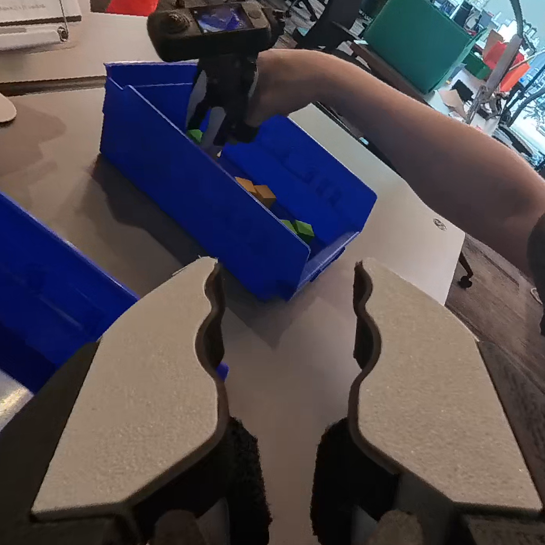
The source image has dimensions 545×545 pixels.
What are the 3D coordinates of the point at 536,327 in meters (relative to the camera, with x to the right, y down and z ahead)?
(1.703, 0.361, 2.641)

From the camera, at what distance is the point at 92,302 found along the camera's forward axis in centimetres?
27.9

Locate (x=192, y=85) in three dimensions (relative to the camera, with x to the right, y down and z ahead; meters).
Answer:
(-0.101, -0.240, 0.573)

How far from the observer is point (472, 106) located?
1896mm

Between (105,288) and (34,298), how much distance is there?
0.212 feet

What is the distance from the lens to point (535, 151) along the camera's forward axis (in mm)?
4032

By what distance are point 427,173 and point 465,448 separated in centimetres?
44.2

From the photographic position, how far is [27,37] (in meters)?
0.39

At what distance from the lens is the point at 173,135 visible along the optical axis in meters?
0.43

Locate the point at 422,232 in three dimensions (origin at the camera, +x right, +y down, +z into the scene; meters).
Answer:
(0.297, -0.074, 0.826)

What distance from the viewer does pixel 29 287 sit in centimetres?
29.6

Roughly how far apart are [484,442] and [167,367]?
0.06 meters

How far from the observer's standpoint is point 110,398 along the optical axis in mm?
79

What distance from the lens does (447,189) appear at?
46.0cm

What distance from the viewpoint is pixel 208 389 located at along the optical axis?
0.08 m
